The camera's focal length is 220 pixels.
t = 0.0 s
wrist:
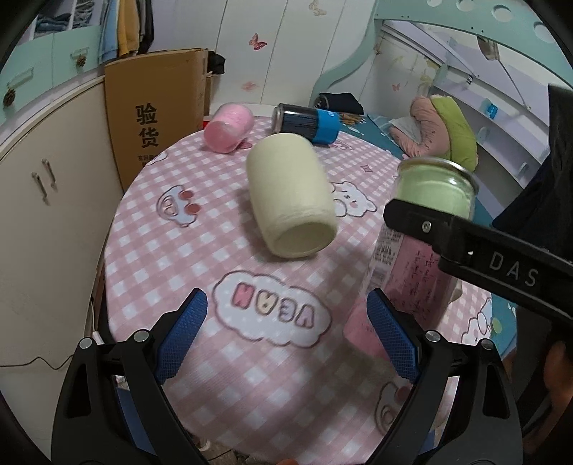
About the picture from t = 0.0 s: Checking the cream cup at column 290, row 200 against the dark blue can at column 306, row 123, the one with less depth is the cream cup.
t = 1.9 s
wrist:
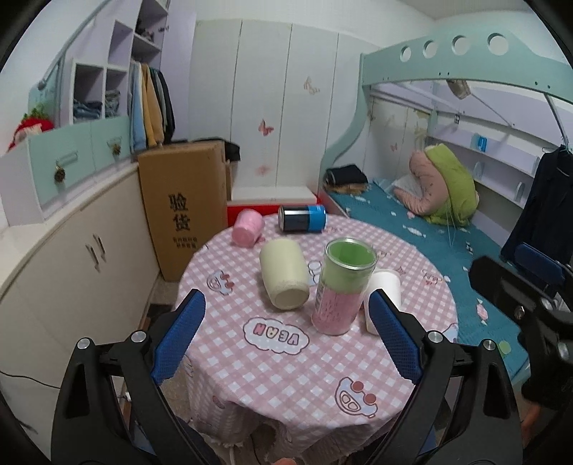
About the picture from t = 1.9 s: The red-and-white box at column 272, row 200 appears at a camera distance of 62.2 inches.
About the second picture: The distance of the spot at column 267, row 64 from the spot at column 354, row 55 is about 30.0 inches.
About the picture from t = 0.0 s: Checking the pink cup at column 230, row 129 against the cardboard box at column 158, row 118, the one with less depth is the pink cup.
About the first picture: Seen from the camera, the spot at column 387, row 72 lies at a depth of 53.5 inches.
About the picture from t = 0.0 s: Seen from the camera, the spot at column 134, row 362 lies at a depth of 2.1 inches.
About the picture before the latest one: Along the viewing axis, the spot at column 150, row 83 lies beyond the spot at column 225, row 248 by 16.4 inches.
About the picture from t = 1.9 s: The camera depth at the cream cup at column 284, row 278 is 12.5 inches.
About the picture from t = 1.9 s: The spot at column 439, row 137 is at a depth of 65.1 inches.
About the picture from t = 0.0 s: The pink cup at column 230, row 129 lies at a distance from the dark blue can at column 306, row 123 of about 5.4 inches.
